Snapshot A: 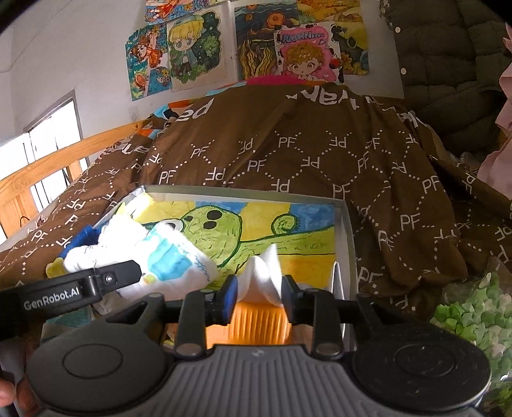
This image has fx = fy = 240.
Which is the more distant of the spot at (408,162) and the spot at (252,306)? the spot at (408,162)
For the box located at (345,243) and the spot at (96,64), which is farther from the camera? the spot at (96,64)
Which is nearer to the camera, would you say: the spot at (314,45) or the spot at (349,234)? the spot at (349,234)
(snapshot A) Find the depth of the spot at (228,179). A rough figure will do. 40 cm
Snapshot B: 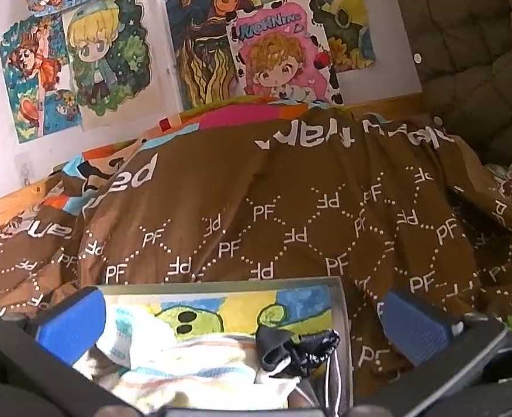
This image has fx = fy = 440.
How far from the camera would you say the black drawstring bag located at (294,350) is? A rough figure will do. 37 cm
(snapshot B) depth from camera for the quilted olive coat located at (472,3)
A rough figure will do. 63 cm
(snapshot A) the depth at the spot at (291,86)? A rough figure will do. 50 cm
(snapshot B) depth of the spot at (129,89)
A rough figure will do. 114 cm
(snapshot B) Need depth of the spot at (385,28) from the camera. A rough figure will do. 104 cm
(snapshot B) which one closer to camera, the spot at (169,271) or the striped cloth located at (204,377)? the striped cloth located at (204,377)
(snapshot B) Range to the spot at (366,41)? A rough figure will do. 105 cm
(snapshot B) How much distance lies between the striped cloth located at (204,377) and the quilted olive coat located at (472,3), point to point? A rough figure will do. 72 cm
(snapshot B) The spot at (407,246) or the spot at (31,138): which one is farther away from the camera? the spot at (31,138)
